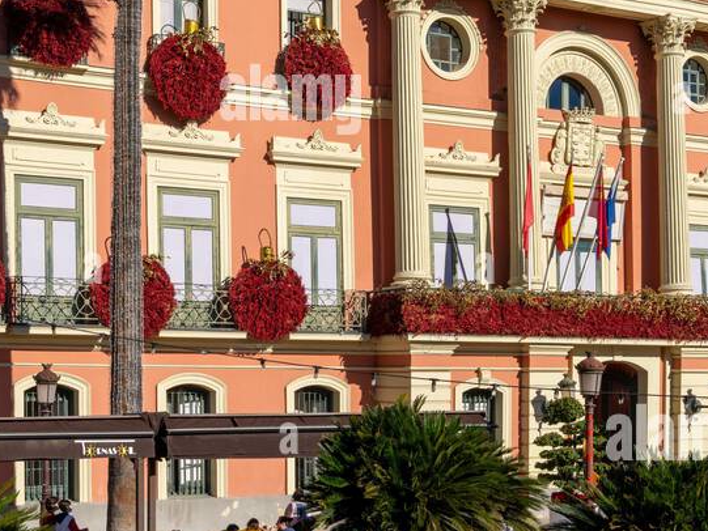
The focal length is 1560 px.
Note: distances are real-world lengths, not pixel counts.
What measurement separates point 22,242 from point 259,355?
19.2 ft

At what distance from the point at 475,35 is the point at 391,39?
265 cm

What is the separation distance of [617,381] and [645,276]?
9.15ft

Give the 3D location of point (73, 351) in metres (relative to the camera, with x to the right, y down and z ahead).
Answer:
(-5.68, 1.73, 31.69)

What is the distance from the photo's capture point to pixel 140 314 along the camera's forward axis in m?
28.7

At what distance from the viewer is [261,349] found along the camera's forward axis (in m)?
34.1

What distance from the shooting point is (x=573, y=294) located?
124ft

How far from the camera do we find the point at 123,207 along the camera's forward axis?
28.6 metres

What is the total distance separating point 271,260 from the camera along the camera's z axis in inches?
1336

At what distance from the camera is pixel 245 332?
33667 millimetres

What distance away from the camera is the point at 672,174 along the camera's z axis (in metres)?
40.2

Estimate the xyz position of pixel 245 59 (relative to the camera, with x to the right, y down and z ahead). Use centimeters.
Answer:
(-241, -458, 3451)

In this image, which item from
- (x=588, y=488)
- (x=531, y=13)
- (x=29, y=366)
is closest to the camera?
(x=588, y=488)

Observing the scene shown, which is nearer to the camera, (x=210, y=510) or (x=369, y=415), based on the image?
(x=369, y=415)

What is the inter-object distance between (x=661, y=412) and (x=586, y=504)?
22.0 m

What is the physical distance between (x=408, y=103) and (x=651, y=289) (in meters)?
8.83

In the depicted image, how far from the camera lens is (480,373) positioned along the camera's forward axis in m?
36.5

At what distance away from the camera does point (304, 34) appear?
34.9m

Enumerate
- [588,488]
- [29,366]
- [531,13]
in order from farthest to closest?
[531,13]
[29,366]
[588,488]

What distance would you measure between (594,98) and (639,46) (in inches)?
77.9

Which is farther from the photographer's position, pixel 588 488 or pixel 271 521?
pixel 271 521

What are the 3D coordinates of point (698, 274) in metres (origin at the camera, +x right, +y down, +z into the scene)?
(9.05, 0.20, 41.73)
